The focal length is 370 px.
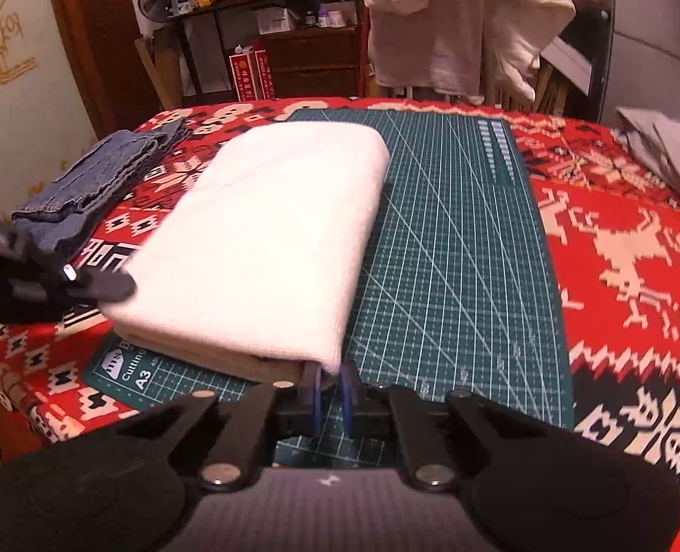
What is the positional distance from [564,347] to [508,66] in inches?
33.42

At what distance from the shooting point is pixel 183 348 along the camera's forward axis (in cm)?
18.0

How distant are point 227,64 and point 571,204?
2398 mm

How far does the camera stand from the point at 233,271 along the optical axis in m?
0.18

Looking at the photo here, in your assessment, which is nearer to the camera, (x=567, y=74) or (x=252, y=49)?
(x=567, y=74)

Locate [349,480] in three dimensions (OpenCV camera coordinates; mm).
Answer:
(2, 34, 55)

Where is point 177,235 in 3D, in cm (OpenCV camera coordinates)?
(-9.5, -2.4, 19.9)

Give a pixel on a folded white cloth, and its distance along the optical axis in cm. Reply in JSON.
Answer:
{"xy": [269, 231], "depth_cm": 19.1}

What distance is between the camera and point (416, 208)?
0.29m

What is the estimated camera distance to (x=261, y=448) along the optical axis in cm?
6.5

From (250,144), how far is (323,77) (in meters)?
1.59

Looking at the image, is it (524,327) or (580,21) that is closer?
(524,327)

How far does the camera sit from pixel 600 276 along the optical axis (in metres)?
0.22

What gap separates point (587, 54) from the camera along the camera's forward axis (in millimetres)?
1059

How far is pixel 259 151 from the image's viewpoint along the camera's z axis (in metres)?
0.27

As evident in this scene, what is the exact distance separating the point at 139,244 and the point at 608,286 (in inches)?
15.44

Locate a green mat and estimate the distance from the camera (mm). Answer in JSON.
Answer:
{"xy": [455, 261], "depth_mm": 245}

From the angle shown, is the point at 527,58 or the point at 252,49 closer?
the point at 527,58

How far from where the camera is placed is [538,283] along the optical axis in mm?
222
